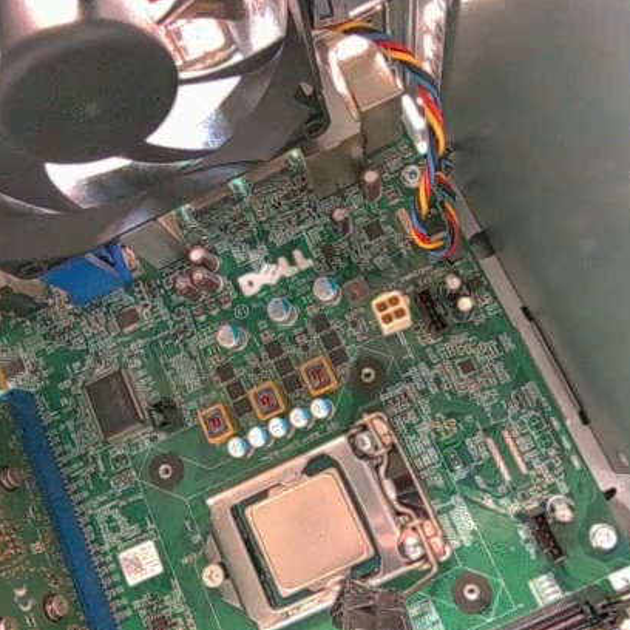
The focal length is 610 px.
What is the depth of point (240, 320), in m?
0.21
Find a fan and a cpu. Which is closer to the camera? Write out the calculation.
Fan: pixel (68, 96), depth ~ 11.5 cm
Cpu: pixel (311, 535), depth ~ 19.5 cm
Depths: 11.5 < 19.5
Closer: fan
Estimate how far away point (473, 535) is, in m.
0.20
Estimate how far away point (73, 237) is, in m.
0.16
